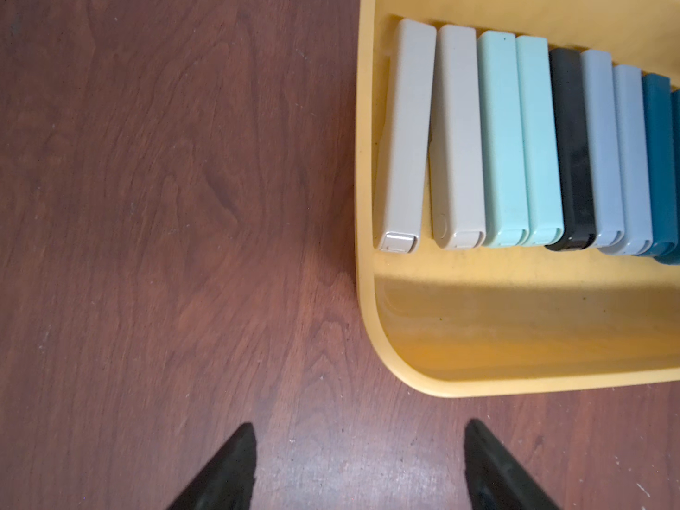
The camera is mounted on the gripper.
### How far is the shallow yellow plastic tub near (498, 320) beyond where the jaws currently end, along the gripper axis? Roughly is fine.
Roughly 5 in.

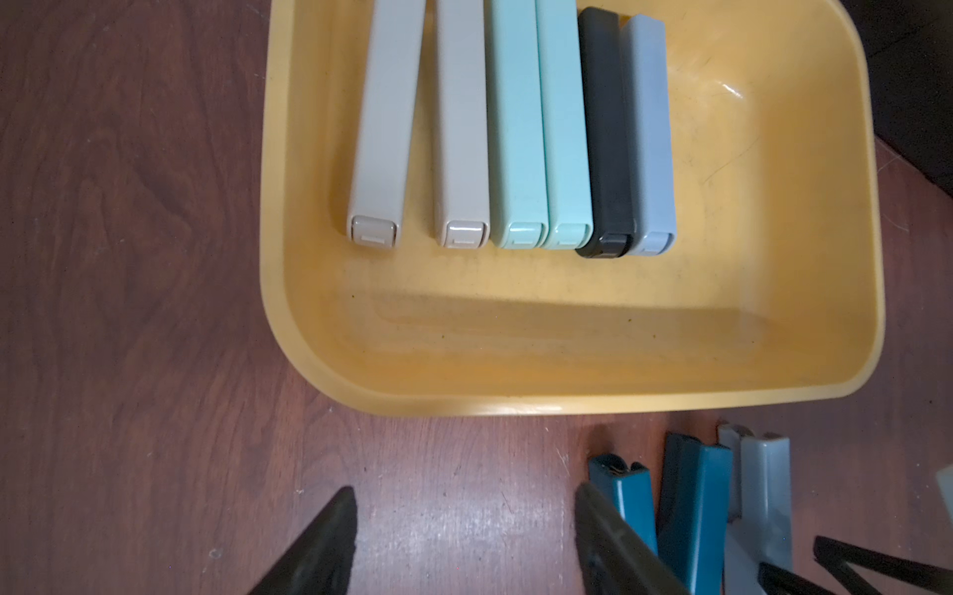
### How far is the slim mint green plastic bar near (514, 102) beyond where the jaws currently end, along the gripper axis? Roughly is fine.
Roughly 6 in.

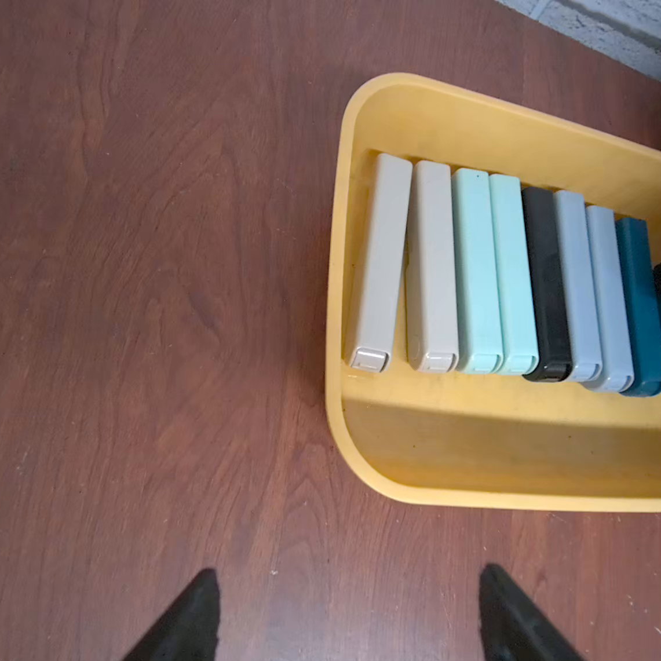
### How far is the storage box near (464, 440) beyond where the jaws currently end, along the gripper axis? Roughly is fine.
Roughly 6 in.

